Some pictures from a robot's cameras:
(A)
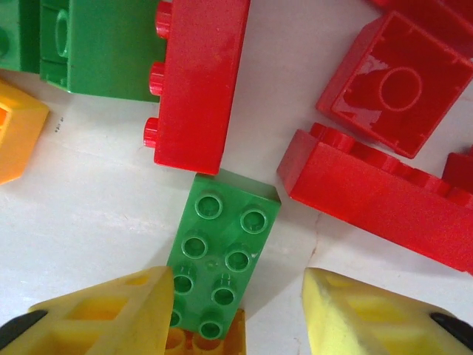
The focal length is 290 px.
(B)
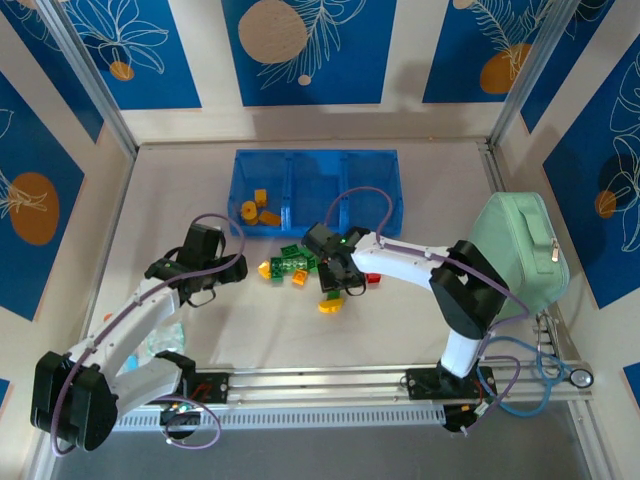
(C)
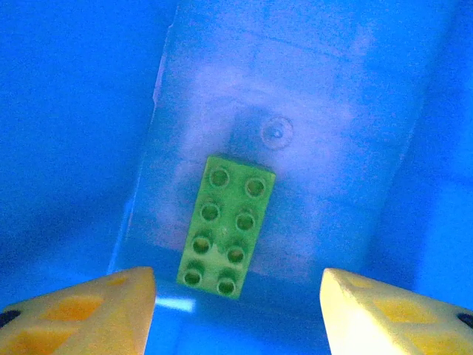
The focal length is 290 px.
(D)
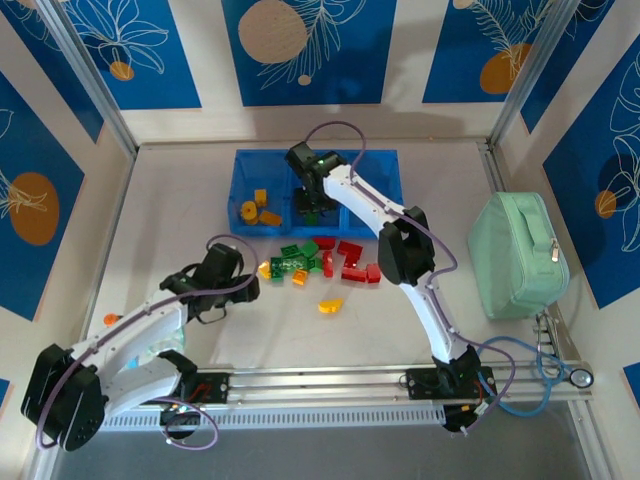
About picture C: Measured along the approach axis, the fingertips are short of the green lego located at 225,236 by 1.4in.
